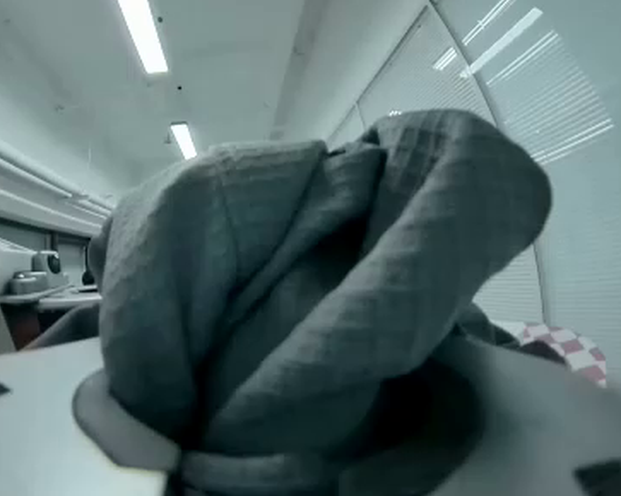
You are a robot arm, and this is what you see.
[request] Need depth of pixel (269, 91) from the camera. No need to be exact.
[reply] ~3.0 meters
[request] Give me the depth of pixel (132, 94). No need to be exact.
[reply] ~2.2 meters
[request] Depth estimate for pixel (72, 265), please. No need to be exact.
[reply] ~2.7 meters
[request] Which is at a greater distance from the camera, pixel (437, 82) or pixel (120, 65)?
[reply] pixel (120, 65)
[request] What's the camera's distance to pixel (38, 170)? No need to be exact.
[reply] ~1.3 meters
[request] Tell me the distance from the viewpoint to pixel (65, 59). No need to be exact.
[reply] ~1.3 meters
